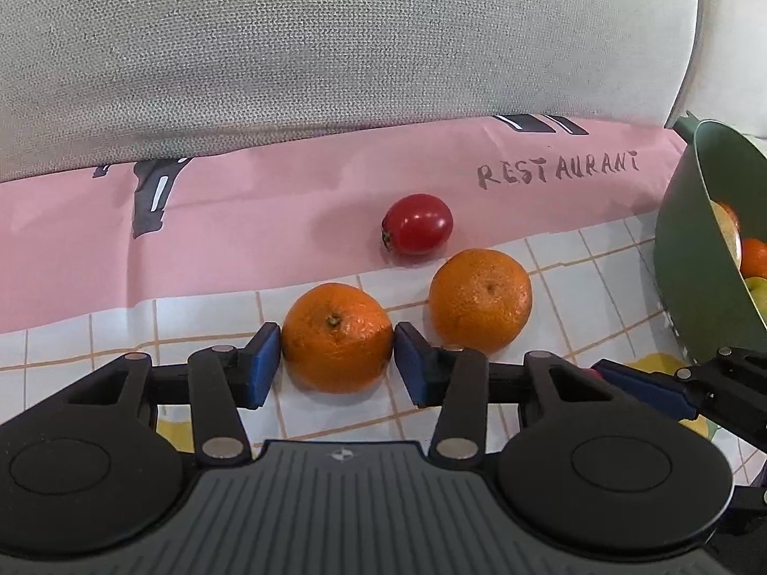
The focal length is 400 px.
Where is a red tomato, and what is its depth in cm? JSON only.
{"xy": [418, 224], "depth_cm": 18.7}
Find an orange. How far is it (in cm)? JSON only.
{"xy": [338, 337], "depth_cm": 13.7}
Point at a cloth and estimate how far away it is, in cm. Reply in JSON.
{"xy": [45, 228], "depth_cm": 19.3}
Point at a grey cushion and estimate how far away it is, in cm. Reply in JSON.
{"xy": [285, 14], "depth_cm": 21.2}
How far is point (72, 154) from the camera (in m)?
0.233
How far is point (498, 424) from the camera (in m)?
0.152
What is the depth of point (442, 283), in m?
0.163
